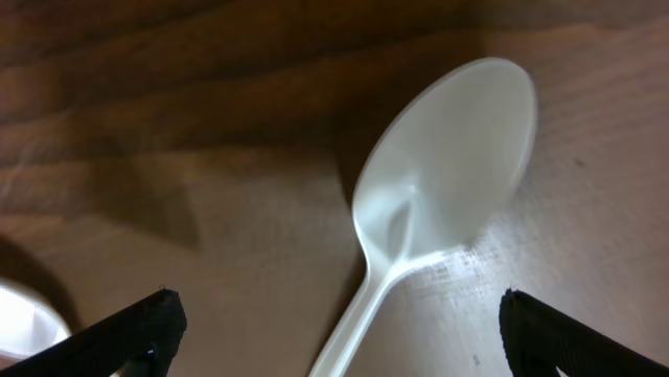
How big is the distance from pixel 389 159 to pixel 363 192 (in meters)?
0.011

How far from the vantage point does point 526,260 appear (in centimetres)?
11.0

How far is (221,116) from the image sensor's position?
0.297ft

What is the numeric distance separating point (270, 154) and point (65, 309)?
0.102m

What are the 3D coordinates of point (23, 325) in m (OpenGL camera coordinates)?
(-0.110, -0.048, -0.118)

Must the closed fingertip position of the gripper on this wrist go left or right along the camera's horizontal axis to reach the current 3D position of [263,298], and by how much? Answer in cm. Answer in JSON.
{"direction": "left", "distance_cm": 2.5}

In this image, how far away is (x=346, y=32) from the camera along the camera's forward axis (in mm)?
81

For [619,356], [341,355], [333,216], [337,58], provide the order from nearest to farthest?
[619,356] < [337,58] < [333,216] < [341,355]

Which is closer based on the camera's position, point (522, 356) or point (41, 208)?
point (522, 356)

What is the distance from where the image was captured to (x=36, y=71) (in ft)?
0.283

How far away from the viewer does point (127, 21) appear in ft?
0.264

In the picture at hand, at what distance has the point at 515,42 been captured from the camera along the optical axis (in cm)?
8.1

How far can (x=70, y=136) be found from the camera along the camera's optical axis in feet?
0.308

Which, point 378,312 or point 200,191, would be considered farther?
point 378,312

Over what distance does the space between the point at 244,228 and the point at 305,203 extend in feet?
0.071

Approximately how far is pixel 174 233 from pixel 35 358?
0.051 metres

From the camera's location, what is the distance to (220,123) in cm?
9.1

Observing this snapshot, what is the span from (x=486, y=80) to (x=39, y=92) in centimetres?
11.6

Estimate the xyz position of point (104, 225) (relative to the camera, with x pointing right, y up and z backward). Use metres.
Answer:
(-0.074, -0.012, -0.107)

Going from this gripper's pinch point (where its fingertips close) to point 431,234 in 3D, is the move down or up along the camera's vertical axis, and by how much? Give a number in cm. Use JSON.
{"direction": "up", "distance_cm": 2.1}

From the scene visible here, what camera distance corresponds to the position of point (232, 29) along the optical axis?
81 millimetres

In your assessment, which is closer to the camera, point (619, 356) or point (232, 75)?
point (619, 356)

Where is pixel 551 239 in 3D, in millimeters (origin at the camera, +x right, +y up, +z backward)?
(68, -16, -106)

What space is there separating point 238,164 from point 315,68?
3.4 centimetres

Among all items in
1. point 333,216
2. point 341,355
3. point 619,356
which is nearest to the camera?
point 619,356

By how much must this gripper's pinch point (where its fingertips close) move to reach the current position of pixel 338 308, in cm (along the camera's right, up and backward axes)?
(0.1, -0.9, -2.6)

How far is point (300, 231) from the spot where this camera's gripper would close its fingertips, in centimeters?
2.6
